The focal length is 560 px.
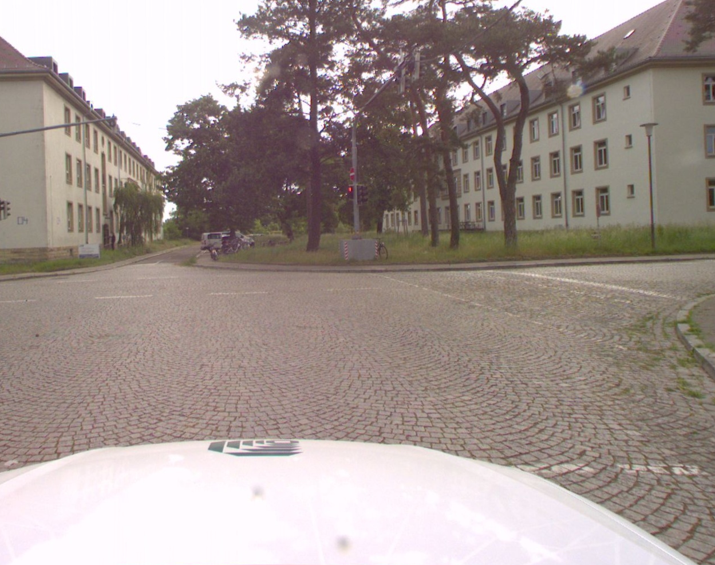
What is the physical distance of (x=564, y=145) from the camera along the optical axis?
50.4m

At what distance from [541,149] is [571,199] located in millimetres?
6172

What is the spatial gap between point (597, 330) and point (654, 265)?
13.1 meters

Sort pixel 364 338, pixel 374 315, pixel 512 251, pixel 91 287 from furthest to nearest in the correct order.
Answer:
pixel 512 251
pixel 91 287
pixel 374 315
pixel 364 338

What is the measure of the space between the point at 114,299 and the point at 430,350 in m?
8.75

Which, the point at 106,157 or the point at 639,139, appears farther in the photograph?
the point at 106,157

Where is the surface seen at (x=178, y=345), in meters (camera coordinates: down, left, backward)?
(0.86, 2.47, -7.35)

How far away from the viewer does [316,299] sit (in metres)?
12.6

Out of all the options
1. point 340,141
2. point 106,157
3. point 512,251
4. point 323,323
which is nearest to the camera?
point 323,323

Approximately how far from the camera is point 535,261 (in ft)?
78.7

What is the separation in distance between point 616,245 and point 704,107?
70.4 ft

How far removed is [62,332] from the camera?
8.36 m

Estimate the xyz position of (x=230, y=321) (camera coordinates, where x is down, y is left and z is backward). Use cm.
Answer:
(68, 222, -939)

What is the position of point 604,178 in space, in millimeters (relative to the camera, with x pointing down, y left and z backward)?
(-7918, -17957, -46134)

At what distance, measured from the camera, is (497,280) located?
1645 cm

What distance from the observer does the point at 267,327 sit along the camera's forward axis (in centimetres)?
886

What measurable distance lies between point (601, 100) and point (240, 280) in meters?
39.2

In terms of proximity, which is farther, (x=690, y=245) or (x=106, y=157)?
(x=106, y=157)

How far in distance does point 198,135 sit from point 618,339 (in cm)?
3985

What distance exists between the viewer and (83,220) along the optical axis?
40.1m

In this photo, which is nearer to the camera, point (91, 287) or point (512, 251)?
point (91, 287)

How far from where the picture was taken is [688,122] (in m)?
41.1

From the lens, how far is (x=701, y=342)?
25.7 feet
